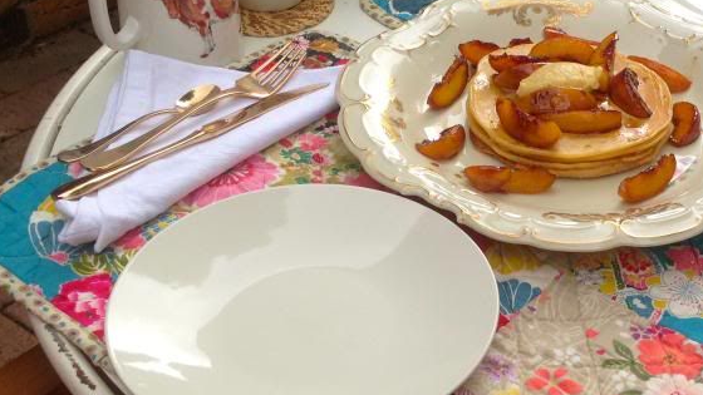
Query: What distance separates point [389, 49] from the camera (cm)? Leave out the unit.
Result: 111.7
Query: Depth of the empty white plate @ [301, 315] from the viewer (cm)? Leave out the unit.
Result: 94.9
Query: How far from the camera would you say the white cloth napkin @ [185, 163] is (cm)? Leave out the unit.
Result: 103.8
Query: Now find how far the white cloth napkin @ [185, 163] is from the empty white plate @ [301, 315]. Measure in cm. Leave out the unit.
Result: 15.0
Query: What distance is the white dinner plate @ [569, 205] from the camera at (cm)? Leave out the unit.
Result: 104.0
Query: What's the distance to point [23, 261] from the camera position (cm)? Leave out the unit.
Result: 98.1
